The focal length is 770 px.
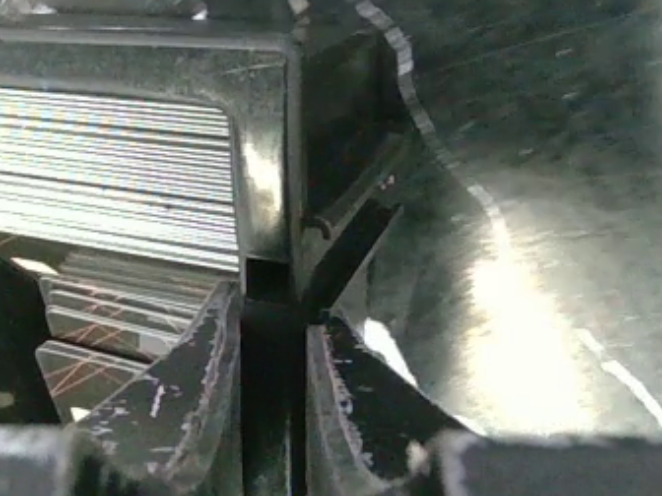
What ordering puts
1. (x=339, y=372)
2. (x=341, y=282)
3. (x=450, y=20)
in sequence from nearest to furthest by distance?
(x=339, y=372)
(x=341, y=282)
(x=450, y=20)

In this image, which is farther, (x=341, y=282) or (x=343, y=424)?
(x=341, y=282)

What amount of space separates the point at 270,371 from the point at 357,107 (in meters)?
0.06

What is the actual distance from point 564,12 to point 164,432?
0.12 meters

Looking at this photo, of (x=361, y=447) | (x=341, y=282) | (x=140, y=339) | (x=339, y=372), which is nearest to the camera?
(x=361, y=447)

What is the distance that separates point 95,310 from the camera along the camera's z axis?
0.20 metres

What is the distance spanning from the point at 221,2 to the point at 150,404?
0.12 metres

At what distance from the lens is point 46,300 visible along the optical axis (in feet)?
0.67

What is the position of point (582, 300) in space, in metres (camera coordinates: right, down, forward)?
(0.057, 0.012, 0.181)

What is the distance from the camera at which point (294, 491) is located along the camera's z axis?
138mm

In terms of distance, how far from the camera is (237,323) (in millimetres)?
124

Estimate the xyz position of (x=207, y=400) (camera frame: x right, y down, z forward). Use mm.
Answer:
(-15, 18, 91)

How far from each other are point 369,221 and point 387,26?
0.145 ft

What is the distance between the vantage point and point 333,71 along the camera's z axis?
142mm

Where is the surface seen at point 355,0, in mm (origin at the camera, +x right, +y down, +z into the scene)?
(5, -56, 172)

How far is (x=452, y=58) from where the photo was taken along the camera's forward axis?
0.557ft

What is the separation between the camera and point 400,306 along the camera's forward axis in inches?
7.81

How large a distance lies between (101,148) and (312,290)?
67 mm

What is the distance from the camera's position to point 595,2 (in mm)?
156

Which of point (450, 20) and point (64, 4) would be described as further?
point (64, 4)

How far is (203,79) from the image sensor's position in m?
0.11

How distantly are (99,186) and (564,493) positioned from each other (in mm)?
155

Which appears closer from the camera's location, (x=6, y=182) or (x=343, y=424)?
(x=343, y=424)
